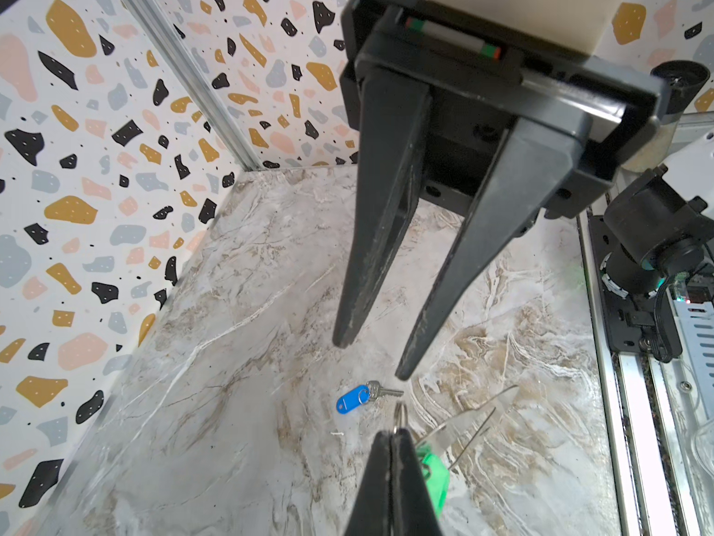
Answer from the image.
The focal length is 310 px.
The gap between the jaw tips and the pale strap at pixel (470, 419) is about 31.8 cm.
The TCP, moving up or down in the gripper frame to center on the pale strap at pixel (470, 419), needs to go 22.6 cm down.
